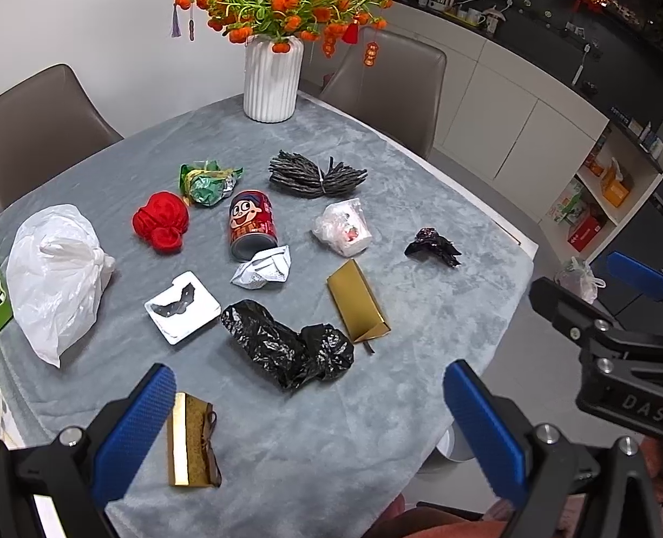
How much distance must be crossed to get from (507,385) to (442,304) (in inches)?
43.13

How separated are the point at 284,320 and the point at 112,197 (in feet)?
1.247

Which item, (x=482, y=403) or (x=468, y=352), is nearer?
(x=482, y=403)

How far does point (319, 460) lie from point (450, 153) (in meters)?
2.295

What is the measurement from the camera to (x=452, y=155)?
2.173m

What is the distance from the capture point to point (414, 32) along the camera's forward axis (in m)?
1.764

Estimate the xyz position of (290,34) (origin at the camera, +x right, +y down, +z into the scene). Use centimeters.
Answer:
(-7.0, -45.1, 51.9)

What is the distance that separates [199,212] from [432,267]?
0.383 meters

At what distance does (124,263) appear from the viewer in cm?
41.4

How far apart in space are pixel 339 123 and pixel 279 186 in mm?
285

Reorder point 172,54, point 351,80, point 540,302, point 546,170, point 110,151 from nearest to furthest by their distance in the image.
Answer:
point 540,302 < point 110,151 < point 172,54 < point 351,80 < point 546,170

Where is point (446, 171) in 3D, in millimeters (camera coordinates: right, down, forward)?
(781, -658, 2082)

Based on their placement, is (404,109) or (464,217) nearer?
(464,217)

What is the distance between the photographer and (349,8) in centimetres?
52.1

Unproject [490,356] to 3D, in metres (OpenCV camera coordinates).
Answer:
(0.238, 0.129, 0.443)

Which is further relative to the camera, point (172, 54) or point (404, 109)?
point (404, 109)

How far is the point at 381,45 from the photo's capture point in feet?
3.653

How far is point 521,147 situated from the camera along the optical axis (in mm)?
1778

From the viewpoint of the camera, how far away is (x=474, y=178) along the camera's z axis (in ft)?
6.930

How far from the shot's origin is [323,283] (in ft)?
1.515

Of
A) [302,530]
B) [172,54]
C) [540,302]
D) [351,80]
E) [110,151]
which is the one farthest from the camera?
[351,80]

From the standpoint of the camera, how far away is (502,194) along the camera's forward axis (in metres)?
2.071

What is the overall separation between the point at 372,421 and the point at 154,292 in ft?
1.063
